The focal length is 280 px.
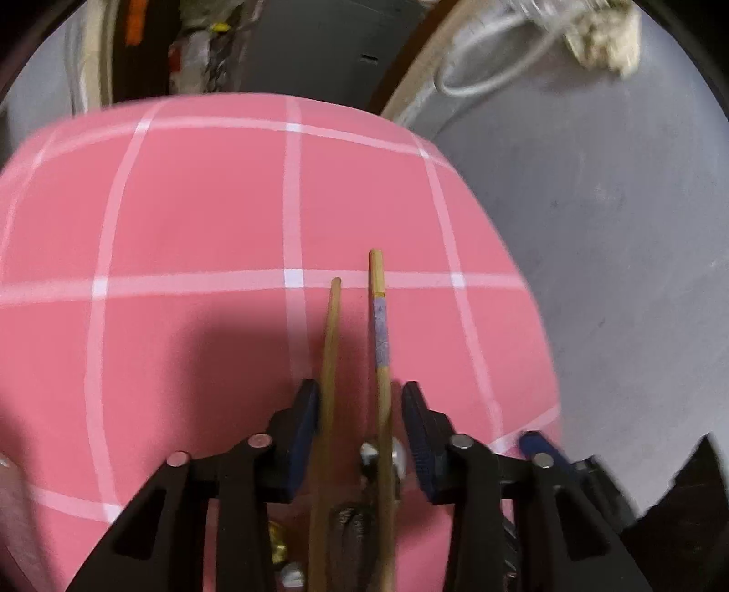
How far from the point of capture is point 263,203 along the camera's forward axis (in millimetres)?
134

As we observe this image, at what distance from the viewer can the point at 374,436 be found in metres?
0.115

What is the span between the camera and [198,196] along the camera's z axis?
4.72 inches

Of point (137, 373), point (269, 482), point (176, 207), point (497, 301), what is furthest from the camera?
point (497, 301)

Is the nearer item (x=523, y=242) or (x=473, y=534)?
(x=473, y=534)

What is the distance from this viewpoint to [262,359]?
11.7cm

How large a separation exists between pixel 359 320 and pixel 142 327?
105 mm

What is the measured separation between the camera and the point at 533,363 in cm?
18.2

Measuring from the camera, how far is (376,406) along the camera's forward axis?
121mm

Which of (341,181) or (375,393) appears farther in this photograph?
(341,181)

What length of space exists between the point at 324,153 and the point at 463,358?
0.153 meters

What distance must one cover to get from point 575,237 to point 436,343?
0.450 metres

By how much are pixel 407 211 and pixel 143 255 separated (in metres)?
0.156

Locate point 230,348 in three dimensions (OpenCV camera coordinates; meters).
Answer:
(-0.056, 0.014, 0.112)

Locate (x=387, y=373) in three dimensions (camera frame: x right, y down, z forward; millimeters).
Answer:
(12, 24, 121)

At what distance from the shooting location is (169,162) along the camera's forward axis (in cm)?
11.4

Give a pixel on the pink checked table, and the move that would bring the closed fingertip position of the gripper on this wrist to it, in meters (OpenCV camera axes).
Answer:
(182, 205), offset (-0.092, -0.093, -0.015)

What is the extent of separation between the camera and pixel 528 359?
180 mm
